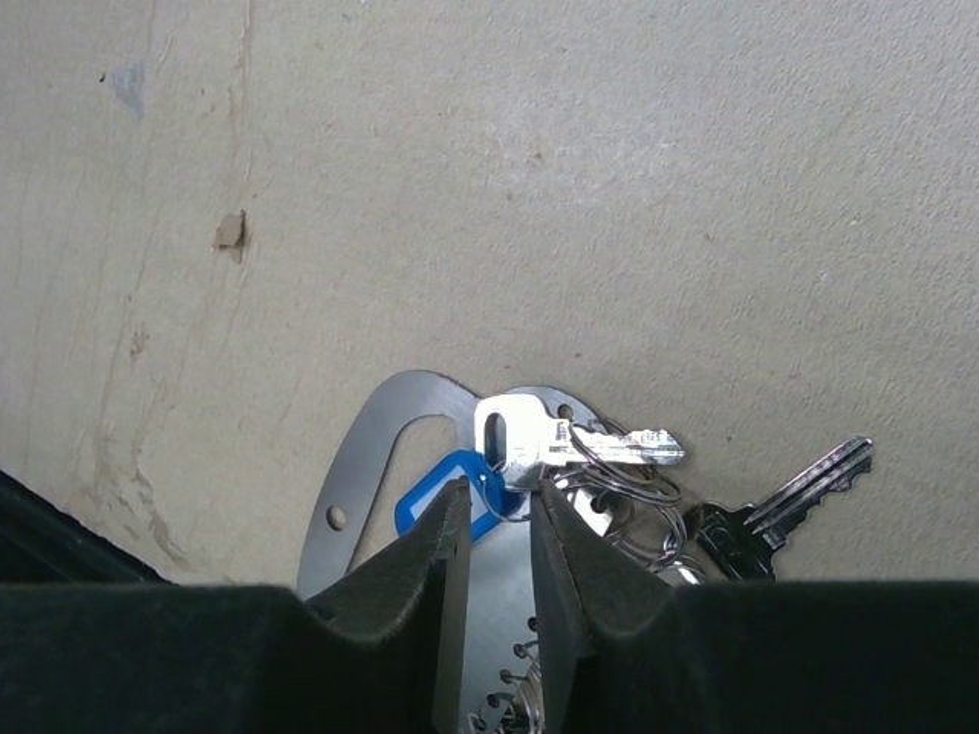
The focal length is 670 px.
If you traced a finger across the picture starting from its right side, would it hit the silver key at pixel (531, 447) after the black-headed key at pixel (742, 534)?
yes
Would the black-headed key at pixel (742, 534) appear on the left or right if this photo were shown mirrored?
left
